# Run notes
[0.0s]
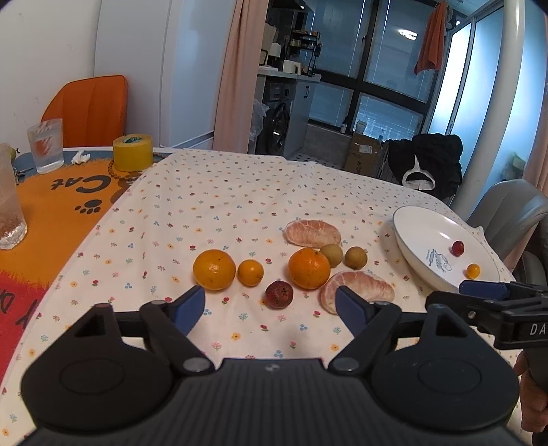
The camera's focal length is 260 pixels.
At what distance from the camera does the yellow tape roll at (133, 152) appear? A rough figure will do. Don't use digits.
three hundred eighty-eight millimetres
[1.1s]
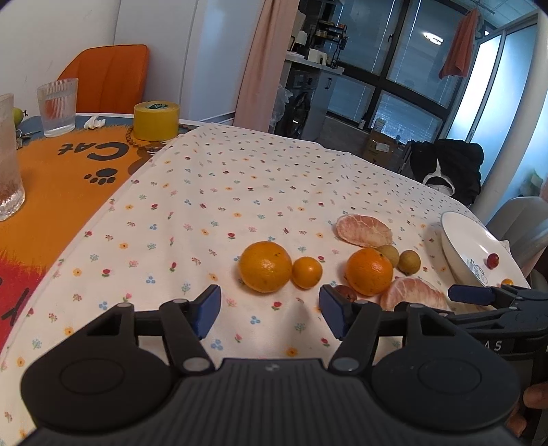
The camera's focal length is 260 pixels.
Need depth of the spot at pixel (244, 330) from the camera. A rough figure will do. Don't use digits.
one hundred sixty-one millimetres
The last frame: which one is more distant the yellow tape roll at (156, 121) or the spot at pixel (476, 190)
the spot at pixel (476, 190)
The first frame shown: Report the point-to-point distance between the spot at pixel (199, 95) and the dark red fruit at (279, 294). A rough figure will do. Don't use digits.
nine hundred ninety-five millimetres
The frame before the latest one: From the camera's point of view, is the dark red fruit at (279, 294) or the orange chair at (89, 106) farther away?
the orange chair
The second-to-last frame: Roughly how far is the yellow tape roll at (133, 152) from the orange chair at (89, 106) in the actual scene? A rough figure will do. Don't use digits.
seven hundred twenty-seven millimetres
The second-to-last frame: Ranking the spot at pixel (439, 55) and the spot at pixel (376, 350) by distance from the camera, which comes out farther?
the spot at pixel (439, 55)
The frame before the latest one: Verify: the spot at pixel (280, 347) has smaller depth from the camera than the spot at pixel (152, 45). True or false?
true
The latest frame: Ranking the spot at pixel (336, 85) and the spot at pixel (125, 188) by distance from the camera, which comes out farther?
the spot at pixel (336, 85)
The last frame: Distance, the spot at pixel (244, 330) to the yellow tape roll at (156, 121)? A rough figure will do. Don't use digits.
three hundred thirty-six millimetres
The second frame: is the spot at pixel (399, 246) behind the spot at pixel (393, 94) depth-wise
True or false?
false
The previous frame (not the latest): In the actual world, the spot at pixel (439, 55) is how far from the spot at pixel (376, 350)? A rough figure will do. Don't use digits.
two thousand two hundred seventy millimetres
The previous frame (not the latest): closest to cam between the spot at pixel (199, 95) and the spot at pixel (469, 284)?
the spot at pixel (469, 284)
